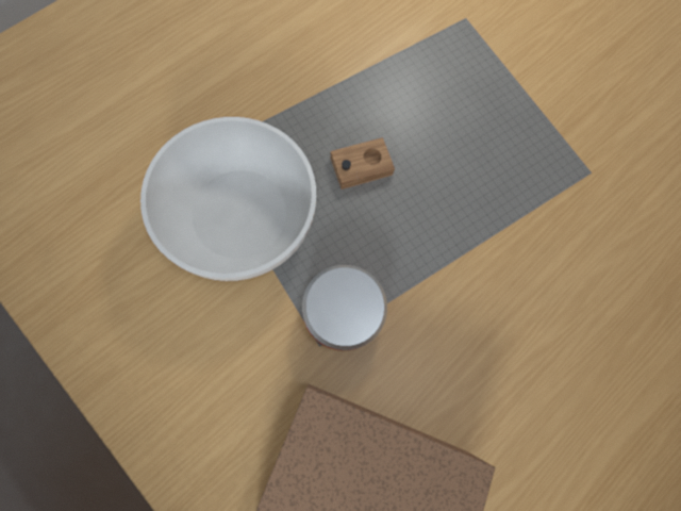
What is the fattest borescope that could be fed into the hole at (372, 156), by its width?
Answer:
2.1 cm
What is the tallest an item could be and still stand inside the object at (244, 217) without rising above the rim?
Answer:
5.5 cm
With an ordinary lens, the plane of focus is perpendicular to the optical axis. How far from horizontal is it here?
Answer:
15 degrees
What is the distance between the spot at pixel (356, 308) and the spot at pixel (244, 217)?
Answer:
16.2 cm
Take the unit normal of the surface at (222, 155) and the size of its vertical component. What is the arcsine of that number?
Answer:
43 degrees
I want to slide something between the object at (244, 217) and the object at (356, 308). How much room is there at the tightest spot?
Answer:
3.2 cm
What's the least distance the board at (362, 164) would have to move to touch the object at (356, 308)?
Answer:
9.6 cm
